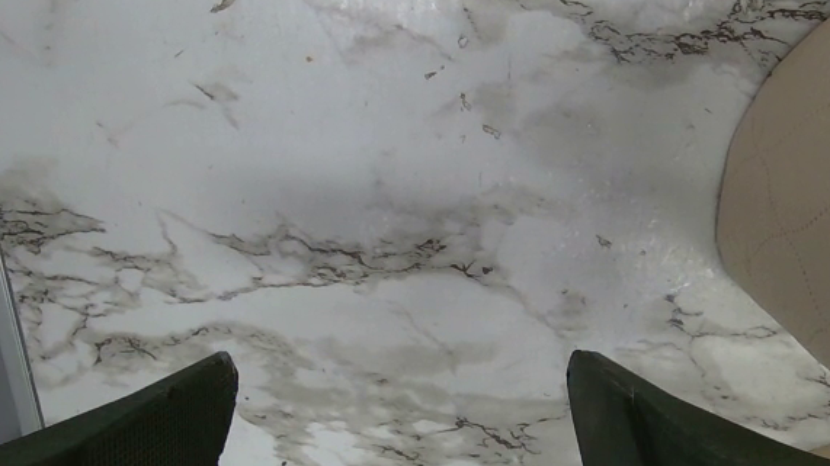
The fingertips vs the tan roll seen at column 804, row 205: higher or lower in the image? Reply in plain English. In the image, the fingertips appear lower than the tan roll seen at column 804, row 205.
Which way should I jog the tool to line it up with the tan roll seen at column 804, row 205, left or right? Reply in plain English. Pretty sure it's right.
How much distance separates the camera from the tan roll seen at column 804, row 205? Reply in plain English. 140 mm, roughly.
